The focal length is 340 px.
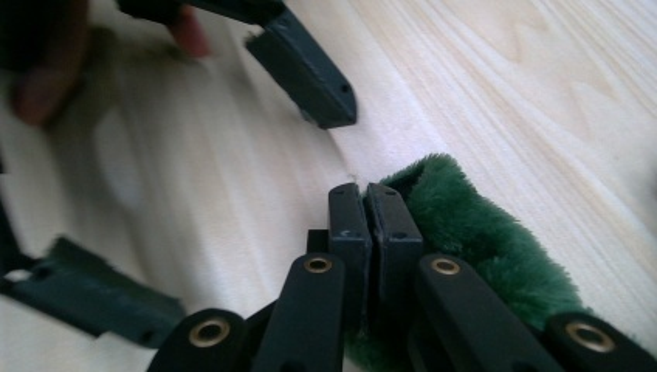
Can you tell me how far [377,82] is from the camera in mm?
138

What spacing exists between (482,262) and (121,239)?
0.377 feet

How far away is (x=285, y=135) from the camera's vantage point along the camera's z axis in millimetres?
130

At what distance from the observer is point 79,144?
132mm

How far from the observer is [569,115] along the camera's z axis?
12.9 centimetres

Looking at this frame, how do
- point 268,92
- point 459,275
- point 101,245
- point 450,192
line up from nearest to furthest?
point 459,275 → point 450,192 → point 101,245 → point 268,92

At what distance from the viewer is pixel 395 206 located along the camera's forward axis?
0.279ft

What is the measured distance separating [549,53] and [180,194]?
6.28 inches

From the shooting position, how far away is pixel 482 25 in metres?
0.147

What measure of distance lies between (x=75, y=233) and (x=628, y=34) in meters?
0.234

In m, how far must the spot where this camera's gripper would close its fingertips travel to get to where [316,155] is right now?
0.028

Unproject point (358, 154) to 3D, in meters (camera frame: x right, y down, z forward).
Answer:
(0.012, -0.012, 0.126)

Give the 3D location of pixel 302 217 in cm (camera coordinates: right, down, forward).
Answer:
(-0.8, 1.1, 11.8)

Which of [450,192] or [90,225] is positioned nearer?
[450,192]

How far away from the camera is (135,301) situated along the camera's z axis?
0.079 meters

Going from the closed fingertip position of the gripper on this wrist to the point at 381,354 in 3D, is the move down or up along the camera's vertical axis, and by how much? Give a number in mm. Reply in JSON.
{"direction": "down", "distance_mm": 31}

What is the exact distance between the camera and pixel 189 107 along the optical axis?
0.448ft

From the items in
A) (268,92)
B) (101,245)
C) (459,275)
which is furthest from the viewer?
(268,92)

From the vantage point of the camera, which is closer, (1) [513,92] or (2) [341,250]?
(2) [341,250]

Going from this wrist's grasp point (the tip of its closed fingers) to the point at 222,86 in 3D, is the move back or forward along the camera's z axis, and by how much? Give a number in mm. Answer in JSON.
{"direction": "forward", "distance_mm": 28}

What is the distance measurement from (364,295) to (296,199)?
0.171 ft

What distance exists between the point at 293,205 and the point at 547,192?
0.090m

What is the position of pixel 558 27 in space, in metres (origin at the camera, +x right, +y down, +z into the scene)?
(0.101, -0.070, 0.146)

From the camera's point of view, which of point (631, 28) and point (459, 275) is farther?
point (631, 28)

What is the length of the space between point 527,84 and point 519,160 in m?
0.036

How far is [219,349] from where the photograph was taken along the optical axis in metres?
0.051

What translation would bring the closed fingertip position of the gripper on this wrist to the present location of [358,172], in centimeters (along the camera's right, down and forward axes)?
(0.2, -1.3, 1.1)
